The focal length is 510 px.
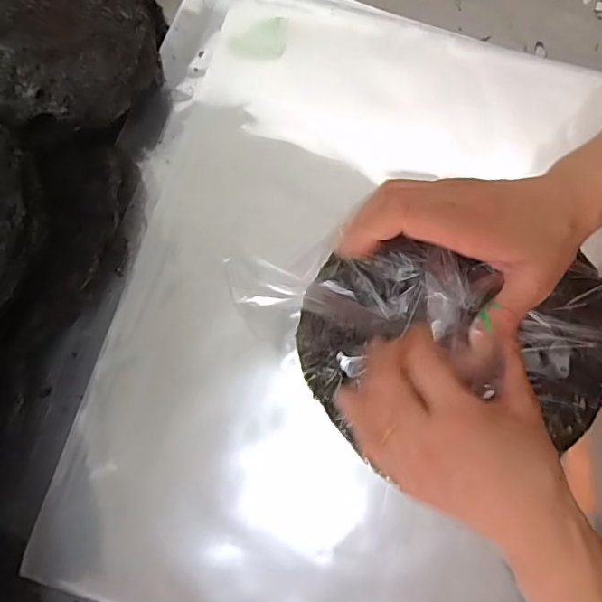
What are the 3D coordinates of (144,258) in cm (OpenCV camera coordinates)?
(-11.4, -3.6, 39.9)

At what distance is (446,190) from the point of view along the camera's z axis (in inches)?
11.46

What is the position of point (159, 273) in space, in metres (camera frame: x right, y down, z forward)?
(-0.102, -0.024, 0.397)

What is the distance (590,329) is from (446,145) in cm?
18.0

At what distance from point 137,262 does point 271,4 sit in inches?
9.02

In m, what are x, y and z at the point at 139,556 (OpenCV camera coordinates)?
(-0.100, 0.161, 0.373)

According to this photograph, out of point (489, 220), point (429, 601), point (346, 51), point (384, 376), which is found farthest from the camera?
point (346, 51)

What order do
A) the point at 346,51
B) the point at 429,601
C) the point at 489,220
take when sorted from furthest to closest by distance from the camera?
the point at 346,51 → the point at 429,601 → the point at 489,220

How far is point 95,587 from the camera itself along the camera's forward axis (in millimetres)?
375

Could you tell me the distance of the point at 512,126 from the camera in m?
0.374

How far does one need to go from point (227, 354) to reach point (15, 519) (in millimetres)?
165

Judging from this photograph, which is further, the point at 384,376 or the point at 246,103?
the point at 246,103

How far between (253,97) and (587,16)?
0.936ft

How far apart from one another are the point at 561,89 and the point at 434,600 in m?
0.374

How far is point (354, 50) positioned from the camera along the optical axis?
1.244ft

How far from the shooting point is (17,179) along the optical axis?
13.47 inches

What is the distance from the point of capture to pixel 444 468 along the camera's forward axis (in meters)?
0.285

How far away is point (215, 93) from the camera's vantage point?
39.6 centimetres

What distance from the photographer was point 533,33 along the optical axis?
369 mm

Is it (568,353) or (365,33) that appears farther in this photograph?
(365,33)

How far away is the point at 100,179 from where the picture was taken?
38.0 centimetres

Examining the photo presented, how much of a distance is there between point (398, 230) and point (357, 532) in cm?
20.8

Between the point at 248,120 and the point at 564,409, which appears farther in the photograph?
the point at 248,120
